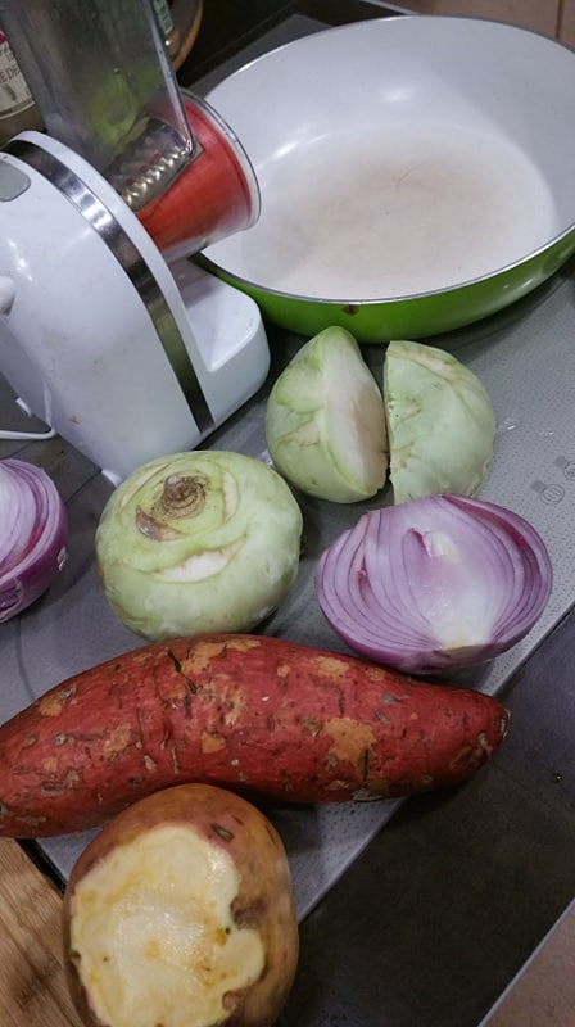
Prompt: Planning a pinch grasp on the green vegetable @ (198,546): how wide is it?
Response: 8.4 cm

Prompt: Tell me how wide the red onion half @ (434,582) is.
Response: 9.0 cm

Prompt: How far is the green vegetable @ (198,546) from where the picture was taken?
Response: 52.5 cm

